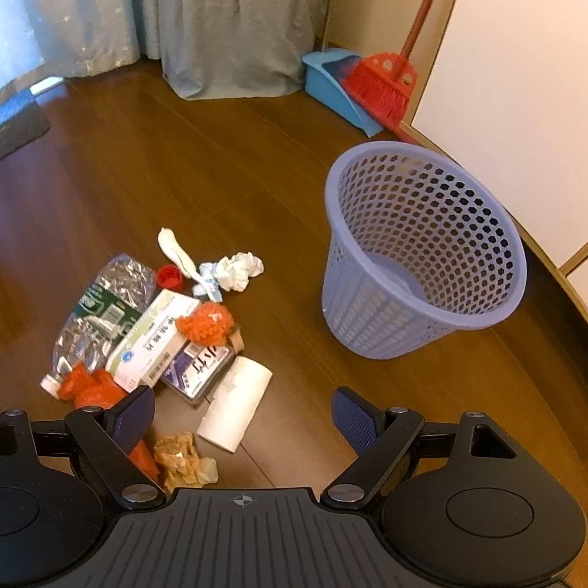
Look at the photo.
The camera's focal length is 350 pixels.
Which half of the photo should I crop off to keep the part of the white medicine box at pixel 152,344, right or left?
right
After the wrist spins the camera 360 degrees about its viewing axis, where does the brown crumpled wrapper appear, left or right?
left
